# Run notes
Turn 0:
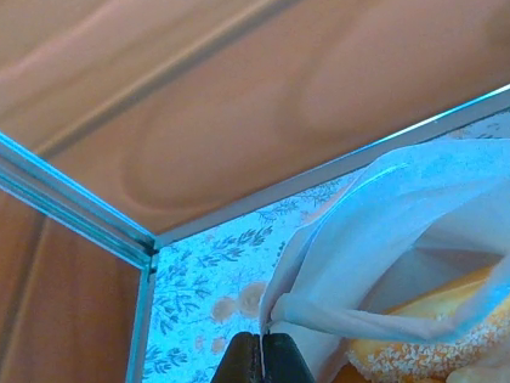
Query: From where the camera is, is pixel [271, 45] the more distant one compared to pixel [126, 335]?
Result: nope
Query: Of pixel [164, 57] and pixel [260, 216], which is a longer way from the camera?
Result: pixel [260, 216]
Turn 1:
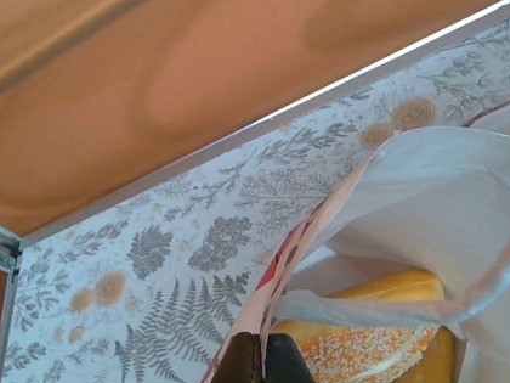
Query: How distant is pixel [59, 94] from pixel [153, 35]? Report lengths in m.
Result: approximately 0.124 metres
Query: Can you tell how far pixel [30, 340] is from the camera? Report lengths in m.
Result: approximately 0.522 metres
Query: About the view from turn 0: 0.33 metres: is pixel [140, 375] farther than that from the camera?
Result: yep
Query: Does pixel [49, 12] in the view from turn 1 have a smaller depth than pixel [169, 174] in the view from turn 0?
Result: yep
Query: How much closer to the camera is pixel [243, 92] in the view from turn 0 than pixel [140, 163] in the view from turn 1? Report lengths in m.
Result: 0.112 metres
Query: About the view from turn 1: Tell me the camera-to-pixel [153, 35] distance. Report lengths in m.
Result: approximately 0.465 metres
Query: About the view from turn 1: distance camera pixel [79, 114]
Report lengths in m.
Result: approximately 0.523 metres
